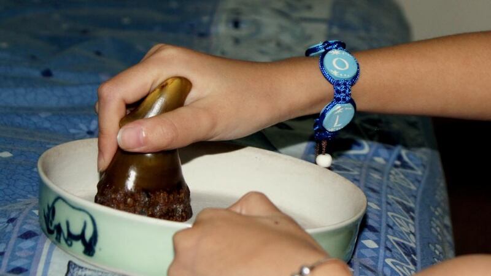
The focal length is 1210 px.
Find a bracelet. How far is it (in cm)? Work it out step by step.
Location: (342, 98)
Edge pixels: (327, 167), (338, 40)
Size in pixels = √((338 - 327)² + (167 - 40)²) = 127 px
Actual size ≈ 8.0 cm
Distance from the camera = focal length × actual size / size in pixels = 1210 × 8.0 / 127 = 76.2 cm
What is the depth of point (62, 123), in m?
0.838
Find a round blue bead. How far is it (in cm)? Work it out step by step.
Location: (340, 64)
Edge pixels: (324, 56), (355, 73)
Size in pixels = √((355 - 324)² + (73 - 56)²) = 35 px
Actual size ≈ 2.2 cm
Distance from the camera = focal length × actual size / size in pixels = 1210 × 2.2 / 35 = 76.1 cm
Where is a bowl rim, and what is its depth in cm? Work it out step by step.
Location: (184, 224)
Edge pixels: (42, 180), (366, 207)
Size in pixels = √((366 - 42)² + (207 - 180)²) = 325 px
Actual size ≈ 15.8 cm
Distance from the camera = focal length × actual size / size in pixels = 1210 × 15.8 / 325 = 58.8 cm
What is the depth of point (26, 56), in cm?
99.0
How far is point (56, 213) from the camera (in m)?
0.608
